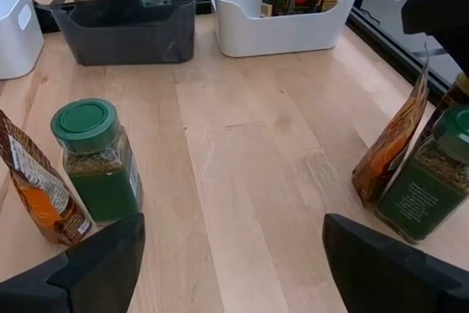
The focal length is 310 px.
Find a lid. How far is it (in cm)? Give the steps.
Location: (84, 122)
Edges: (54, 134), (116, 118)
Apparent span = sqrt((116 - 54)^2 + (134 - 118)^2) = 64 px
True span: about 4.1 cm
Depth = focal length * true span / apparent span = 310 * 4.1 / 64 = 19.9 cm
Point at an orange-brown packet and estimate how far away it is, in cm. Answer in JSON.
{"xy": [61, 219], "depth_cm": 23.8}
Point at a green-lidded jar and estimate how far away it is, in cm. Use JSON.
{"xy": [465, 150], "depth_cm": 19.6}
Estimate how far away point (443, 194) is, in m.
0.22
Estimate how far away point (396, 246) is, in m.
0.08
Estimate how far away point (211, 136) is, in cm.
35.3
